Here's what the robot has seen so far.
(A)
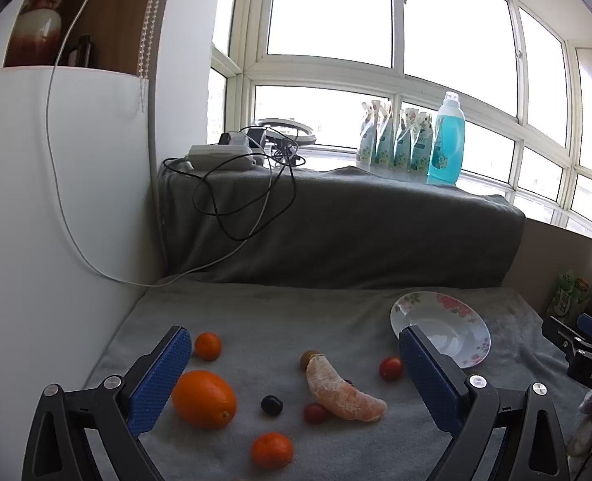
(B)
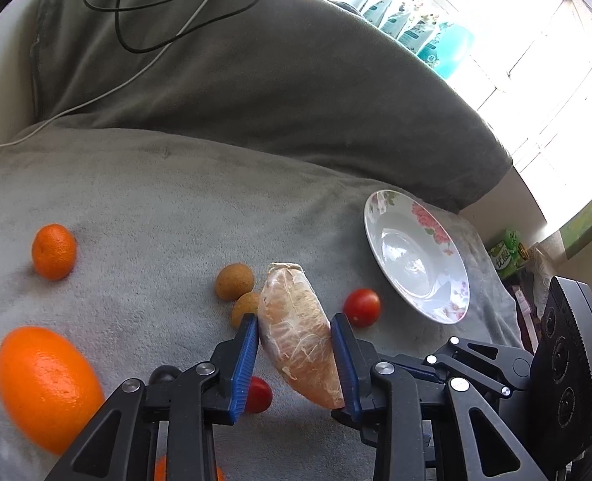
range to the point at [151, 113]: 23 cm.
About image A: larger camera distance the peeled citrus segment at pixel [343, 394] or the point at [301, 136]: The point at [301, 136].
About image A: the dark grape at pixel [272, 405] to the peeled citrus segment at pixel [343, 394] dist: 8 cm.
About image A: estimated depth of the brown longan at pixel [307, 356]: 29 cm.
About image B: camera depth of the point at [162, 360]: 13 cm.
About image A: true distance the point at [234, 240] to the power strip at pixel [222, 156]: 16 cm.
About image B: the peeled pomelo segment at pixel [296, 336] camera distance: 11 cm.
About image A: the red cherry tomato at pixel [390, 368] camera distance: 27 cm.
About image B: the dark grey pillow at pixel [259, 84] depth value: 24 cm.
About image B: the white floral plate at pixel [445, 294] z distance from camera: 26 cm.
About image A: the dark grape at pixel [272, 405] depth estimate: 23 cm.
